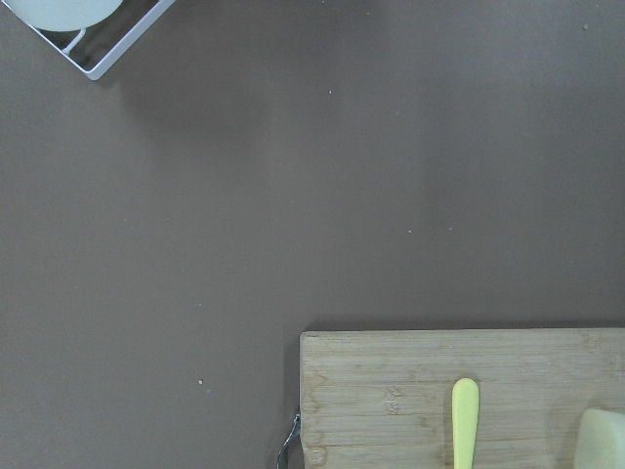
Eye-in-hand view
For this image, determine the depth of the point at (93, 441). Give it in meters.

0.343

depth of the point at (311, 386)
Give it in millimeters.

350

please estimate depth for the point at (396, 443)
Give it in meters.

0.354

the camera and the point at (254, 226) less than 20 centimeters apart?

no

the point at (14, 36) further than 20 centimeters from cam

yes

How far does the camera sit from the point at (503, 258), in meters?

0.393

